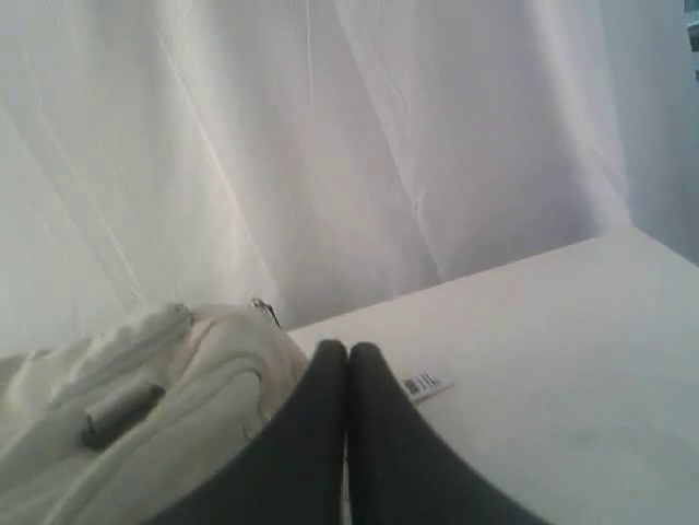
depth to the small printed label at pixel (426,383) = 21.1 in.
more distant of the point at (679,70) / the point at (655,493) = The point at (679,70).
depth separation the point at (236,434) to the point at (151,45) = 16.9 in.
